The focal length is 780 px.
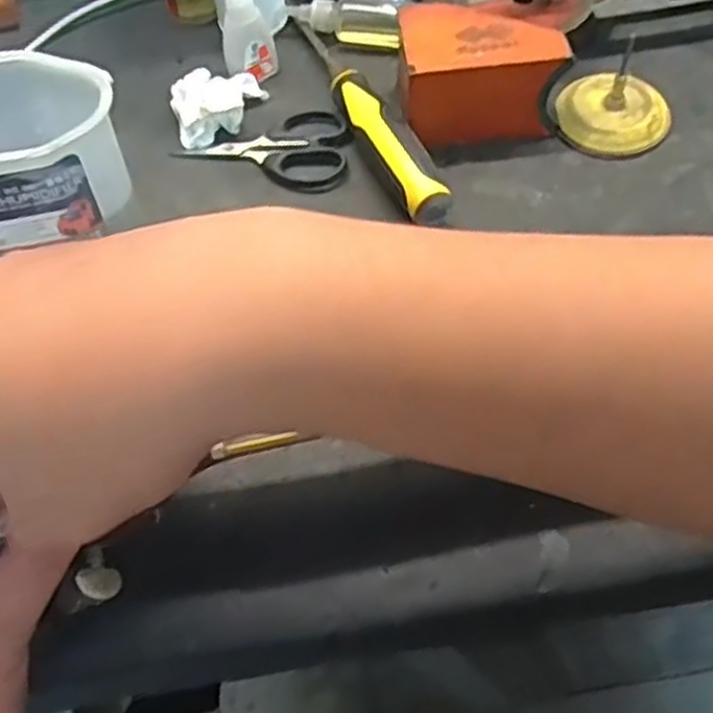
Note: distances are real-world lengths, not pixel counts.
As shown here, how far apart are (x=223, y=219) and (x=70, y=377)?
0.060 meters

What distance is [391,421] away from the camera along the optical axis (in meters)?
0.207

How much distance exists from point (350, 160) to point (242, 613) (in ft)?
0.927

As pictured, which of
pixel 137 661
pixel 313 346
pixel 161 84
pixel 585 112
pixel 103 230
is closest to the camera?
pixel 313 346

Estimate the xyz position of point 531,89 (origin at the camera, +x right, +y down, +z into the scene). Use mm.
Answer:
(105, -160, 467)

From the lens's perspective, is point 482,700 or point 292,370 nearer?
point 292,370

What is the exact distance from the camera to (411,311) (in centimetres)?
19.8

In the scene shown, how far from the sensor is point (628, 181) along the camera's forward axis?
0.482 meters

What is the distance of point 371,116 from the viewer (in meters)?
0.473

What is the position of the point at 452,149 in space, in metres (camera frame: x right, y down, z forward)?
(0.061, -0.132, 0.497)

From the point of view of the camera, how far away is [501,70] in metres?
0.462

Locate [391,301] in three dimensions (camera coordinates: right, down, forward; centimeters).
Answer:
(0.9, -1.4, 19.9)

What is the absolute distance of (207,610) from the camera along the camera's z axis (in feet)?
1.172

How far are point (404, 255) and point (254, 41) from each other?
1.201 ft

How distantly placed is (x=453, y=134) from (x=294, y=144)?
0.330 feet

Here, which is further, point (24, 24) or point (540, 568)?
point (24, 24)

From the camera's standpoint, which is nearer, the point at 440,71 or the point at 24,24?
the point at 440,71

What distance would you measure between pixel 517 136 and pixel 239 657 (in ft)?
1.134

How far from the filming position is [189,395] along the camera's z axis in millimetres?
199

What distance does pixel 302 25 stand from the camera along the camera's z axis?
555 mm

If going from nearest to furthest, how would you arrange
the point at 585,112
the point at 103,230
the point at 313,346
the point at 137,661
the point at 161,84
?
the point at 313,346 < the point at 137,661 < the point at 103,230 < the point at 585,112 < the point at 161,84

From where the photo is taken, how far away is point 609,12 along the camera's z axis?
0.514 metres

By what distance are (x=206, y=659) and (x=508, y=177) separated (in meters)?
0.326
